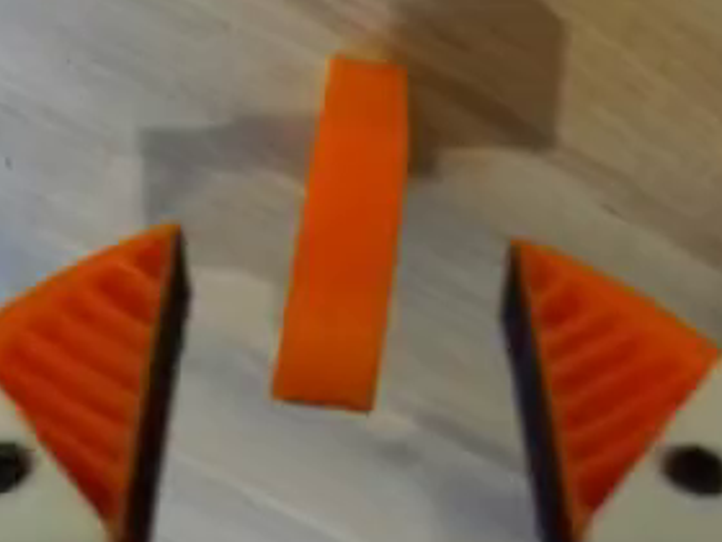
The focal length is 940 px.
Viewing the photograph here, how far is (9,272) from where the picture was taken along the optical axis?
0.268 metres

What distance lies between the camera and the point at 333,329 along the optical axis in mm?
173

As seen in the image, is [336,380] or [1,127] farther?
[1,127]

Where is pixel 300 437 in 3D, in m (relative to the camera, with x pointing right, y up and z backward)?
(-0.019, -0.051, -0.295)

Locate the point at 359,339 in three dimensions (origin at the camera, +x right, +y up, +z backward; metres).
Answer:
(0.000, -0.012, -0.173)

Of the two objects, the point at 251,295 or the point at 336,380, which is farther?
the point at 251,295

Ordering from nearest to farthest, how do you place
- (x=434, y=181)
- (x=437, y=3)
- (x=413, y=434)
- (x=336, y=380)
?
(x=336, y=380) < (x=437, y=3) < (x=434, y=181) < (x=413, y=434)

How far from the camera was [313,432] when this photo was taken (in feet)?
0.965

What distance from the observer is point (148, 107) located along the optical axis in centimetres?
24.1

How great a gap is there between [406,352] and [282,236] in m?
0.052

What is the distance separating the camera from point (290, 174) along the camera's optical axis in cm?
25.0

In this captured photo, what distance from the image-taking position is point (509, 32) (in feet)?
0.751

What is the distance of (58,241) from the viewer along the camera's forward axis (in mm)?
263

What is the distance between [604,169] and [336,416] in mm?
110

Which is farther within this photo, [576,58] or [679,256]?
[679,256]

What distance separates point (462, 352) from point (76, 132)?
12.5cm

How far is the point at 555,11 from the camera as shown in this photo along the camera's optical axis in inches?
8.89

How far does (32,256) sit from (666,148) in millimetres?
175

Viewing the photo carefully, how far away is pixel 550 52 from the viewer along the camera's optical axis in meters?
0.231

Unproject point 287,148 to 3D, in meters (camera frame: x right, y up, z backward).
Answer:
(-0.019, 0.032, -0.246)

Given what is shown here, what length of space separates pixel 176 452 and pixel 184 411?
0.055ft

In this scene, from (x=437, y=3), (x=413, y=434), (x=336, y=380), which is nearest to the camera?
(x=336, y=380)
